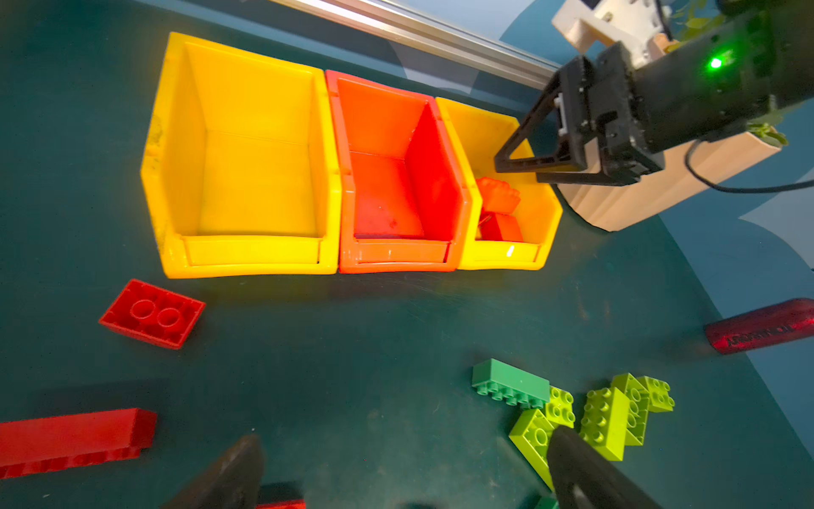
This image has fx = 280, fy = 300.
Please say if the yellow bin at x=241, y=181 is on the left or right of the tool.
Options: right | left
left

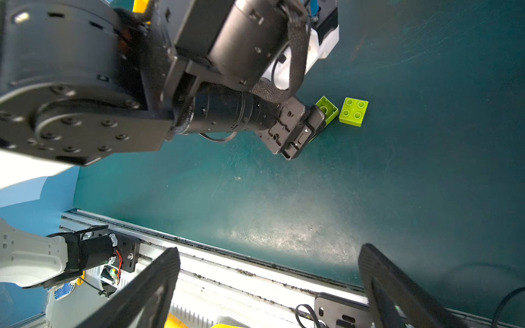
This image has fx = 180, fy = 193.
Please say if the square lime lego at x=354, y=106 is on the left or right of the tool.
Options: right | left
right

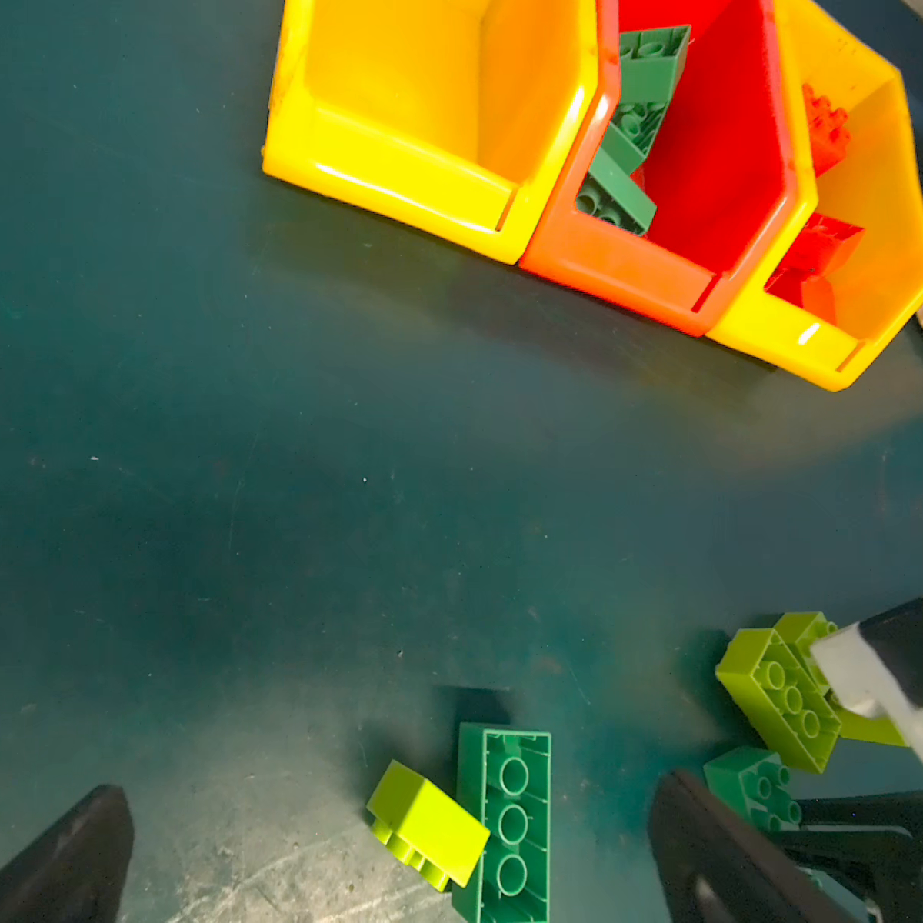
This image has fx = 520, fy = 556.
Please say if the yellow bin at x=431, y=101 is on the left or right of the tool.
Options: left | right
right

